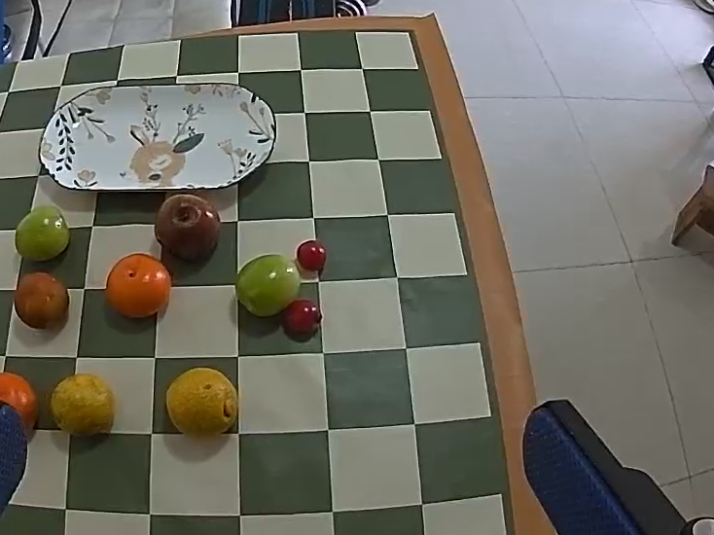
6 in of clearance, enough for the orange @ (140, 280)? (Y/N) Y
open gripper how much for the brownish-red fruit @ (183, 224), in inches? I'd say 2.5 in.
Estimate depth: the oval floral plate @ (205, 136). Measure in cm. Looks like 69.3 cm.
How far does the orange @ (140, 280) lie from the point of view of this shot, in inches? The depth is 21.9 in.
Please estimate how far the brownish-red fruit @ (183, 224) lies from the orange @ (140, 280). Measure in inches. They're about 2.7 in apart.
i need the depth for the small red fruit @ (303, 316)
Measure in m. Depth: 0.560 m.
